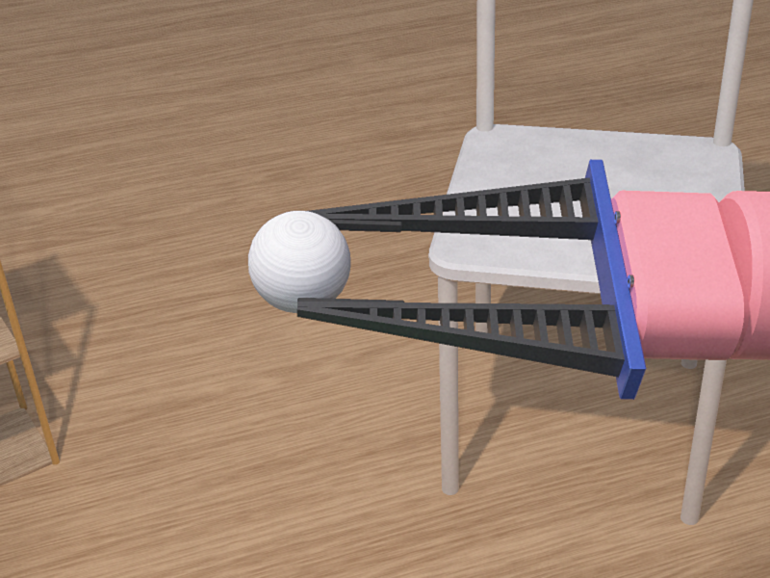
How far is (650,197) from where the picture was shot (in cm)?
45.4

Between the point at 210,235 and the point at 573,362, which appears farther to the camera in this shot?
the point at 210,235

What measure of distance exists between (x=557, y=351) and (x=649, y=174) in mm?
1389

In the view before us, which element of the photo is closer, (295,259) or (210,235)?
(295,259)

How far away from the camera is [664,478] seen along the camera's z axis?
73.39 inches

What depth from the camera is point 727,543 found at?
1.749 m

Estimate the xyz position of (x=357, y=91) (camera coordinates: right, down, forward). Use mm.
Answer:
(-73, -523, 3036)

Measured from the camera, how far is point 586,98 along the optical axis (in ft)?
9.676

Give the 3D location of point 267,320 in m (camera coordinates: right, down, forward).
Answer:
(-0.232, 0.062, 2.250)

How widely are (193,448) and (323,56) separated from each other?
1572 mm

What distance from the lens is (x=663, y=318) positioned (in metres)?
0.419

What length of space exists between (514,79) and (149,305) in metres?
1.262

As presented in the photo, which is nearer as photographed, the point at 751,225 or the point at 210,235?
the point at 751,225

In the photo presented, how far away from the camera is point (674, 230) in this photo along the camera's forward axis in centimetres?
44.2

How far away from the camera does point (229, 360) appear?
215.4cm

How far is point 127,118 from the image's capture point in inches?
116.82

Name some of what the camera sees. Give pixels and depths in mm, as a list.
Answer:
- ball (298,259): 424 mm

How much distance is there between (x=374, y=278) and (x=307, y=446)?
498mm
